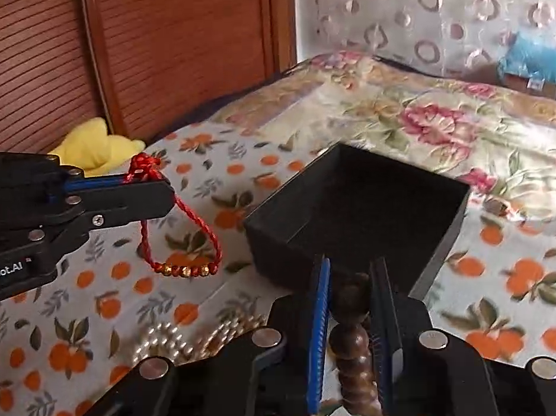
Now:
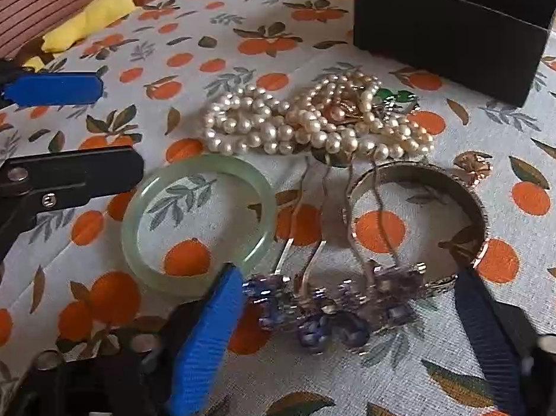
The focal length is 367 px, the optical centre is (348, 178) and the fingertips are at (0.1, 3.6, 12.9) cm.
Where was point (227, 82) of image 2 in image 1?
[153, 309]
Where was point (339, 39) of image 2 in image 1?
[248, 260]
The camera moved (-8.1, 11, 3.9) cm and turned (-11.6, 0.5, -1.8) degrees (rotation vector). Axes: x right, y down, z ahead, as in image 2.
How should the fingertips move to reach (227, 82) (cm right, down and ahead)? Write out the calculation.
In image 1: (153, 309)
Lens distortion: too large to triangulate
Estimated depth ≈ 22.3 cm
Right of the camera ≈ -7.8 cm
Down from the camera ≈ -6.2 cm
Offset = (right, down, depth) − fingertips = (-7.8, -6.2, 22.3) − (0.1, 3.6, 12.9) = (-7.9, -9.8, 9.4) cm
Would closing now pinch that exact spot? no
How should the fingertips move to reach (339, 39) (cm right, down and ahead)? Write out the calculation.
In image 1: (248, 260)
Lens distortion: too large to triangulate
Estimated depth ≈ 26.4 cm
Right of the camera ≈ -0.7 cm
Down from the camera ≈ -10.6 cm
Offset = (right, down, depth) − fingertips = (-0.7, -10.6, 26.4) − (0.1, 3.6, 12.9) = (-0.8, -14.2, 13.5) cm
Would closing now pinch that exact spot? no
